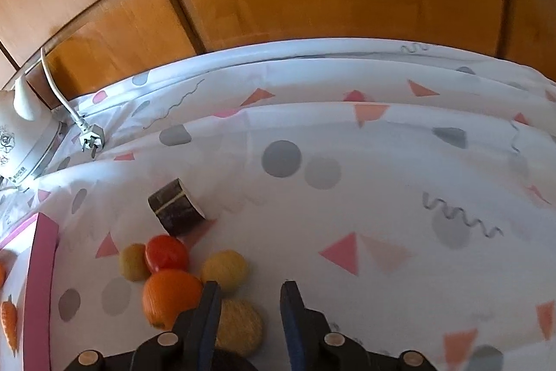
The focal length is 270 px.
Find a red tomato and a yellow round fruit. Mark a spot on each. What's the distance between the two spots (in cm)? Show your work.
Red tomato: pixel (167, 254), depth ≈ 15.9 cm
Yellow round fruit: pixel (243, 325), depth ≈ 12.6 cm
Offset in the image plane ≈ 5.7 cm
Depth offset = 15.9 - 12.6 = 3.3 cm
Total distance = √(offset in the image plane² + depth offset²) = √(5.7² + 3.3²) = 6.6 cm
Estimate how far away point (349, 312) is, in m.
0.133
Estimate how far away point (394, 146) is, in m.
0.167
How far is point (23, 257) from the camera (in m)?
0.238
